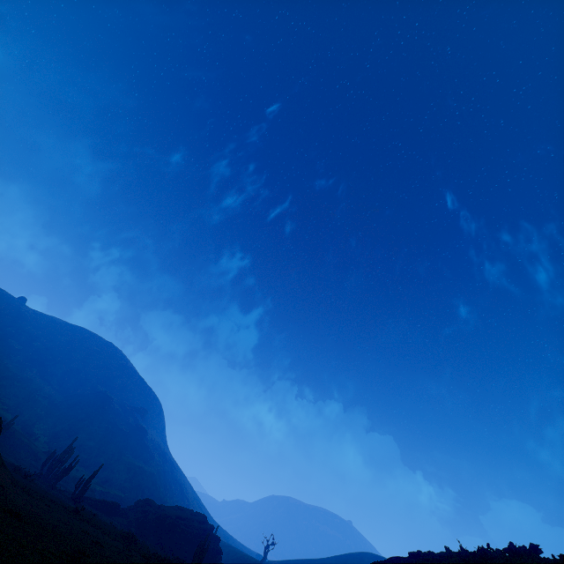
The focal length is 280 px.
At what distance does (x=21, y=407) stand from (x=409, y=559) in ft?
281

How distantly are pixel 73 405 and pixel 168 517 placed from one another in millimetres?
58589

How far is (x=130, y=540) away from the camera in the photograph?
68.7 feet

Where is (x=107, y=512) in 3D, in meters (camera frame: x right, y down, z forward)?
(-22.51, 29.65, 36.28)

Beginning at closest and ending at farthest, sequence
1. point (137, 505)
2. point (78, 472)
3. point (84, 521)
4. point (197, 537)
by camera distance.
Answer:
1. point (84, 521)
2. point (197, 537)
3. point (137, 505)
4. point (78, 472)

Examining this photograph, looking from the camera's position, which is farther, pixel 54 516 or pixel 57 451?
pixel 57 451

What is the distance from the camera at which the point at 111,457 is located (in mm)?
68812

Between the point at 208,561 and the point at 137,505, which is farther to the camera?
the point at 137,505

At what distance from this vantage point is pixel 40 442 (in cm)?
5991

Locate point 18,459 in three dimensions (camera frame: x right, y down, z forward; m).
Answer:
(-40.92, 27.53, 43.72)

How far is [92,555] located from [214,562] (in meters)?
41.2

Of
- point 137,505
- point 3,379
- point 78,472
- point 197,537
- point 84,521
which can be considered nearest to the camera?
point 84,521

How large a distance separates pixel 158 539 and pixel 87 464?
40936mm

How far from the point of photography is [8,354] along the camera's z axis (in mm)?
77812

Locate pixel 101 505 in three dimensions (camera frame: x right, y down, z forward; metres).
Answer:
(-23.25, 28.82, 36.38)

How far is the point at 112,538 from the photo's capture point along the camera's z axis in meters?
17.6

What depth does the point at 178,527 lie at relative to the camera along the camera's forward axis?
36781 millimetres

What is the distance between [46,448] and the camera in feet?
195

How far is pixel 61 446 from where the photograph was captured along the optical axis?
63000 mm

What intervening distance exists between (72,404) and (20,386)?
13237 mm

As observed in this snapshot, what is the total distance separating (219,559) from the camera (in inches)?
1558

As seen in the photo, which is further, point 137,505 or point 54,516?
point 137,505

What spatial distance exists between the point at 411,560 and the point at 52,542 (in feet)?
46.1
